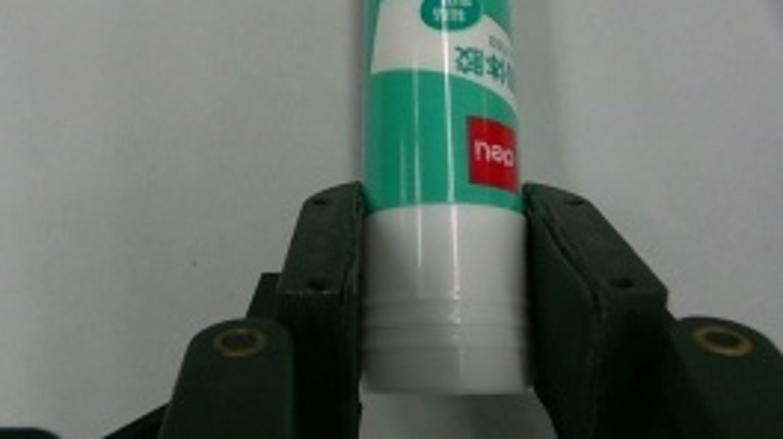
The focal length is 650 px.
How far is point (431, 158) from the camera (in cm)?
8.2
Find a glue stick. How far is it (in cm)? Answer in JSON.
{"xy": [446, 339], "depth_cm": 7.7}
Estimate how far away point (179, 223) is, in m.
0.117
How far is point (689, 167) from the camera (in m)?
0.120
